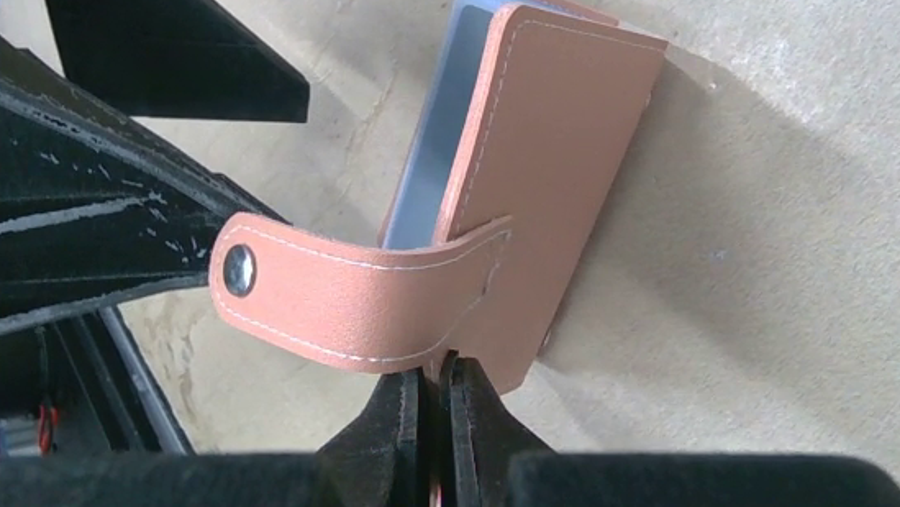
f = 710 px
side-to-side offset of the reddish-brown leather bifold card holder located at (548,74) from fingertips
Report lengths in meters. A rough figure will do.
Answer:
Right by 0.02 metres
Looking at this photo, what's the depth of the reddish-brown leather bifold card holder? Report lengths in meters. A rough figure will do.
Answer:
0.14 metres
